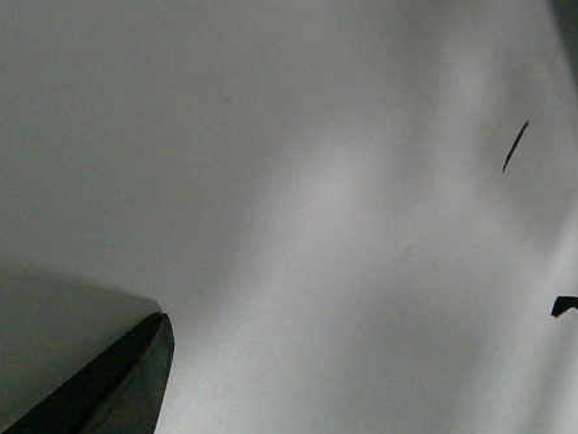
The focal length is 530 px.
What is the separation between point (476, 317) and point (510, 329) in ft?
0.164

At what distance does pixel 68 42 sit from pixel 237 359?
2.91 inches

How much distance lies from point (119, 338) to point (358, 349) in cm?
7.9

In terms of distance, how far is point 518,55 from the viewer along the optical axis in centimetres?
17.4

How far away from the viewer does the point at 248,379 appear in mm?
123

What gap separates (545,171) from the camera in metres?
0.226

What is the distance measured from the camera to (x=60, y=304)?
0.088 m

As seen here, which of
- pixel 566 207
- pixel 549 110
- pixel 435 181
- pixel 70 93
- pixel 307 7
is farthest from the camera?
pixel 566 207

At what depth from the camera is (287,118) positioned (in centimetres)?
11.0

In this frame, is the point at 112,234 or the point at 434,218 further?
the point at 434,218

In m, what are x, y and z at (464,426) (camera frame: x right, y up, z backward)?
(0.082, -0.098, -0.241)

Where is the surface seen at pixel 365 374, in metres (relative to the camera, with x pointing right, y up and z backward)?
(0.024, -0.048, -0.161)

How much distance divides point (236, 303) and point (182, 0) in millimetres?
61

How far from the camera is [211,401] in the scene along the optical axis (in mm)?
117

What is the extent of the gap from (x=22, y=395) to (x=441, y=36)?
0.415ft

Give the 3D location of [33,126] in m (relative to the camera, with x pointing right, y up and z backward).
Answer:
(-0.037, 0.013, -0.078)

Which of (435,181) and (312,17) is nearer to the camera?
(312,17)

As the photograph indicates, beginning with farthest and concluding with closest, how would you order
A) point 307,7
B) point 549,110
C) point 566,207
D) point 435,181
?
point 566,207 > point 549,110 > point 435,181 > point 307,7

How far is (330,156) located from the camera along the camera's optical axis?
0.401 ft

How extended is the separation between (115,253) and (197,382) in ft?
0.120

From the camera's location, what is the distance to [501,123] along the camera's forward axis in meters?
0.180

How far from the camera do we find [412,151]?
0.145 metres

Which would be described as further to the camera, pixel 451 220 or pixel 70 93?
pixel 451 220
